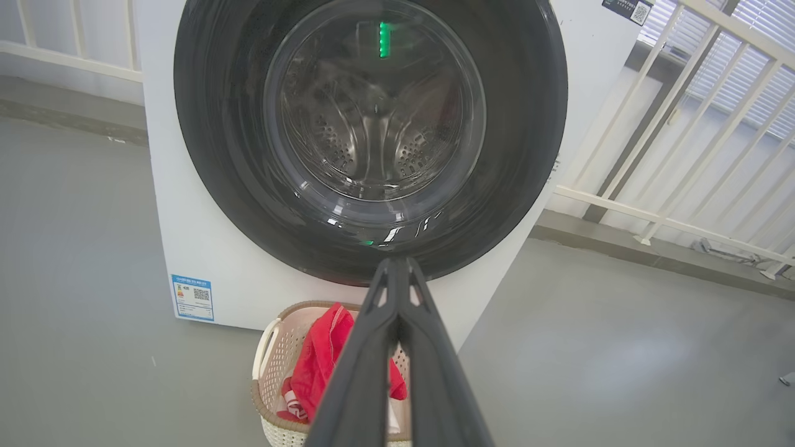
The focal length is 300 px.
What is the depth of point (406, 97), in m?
0.434
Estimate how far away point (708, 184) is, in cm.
146.0
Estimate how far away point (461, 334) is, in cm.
62.8
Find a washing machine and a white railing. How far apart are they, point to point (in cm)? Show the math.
Washing machine: at (368, 123), depth ≈ 45.2 cm
White railing: at (655, 215), depth ≈ 149.4 cm
Difference in the image plane ≈ 135.0 cm
Depth difference = 149.4 - 45.2 = 104.2 cm
Total distance = √(difference in the image plane² + depth difference²) = √(135.0² + 104.2²) = 170.5 cm
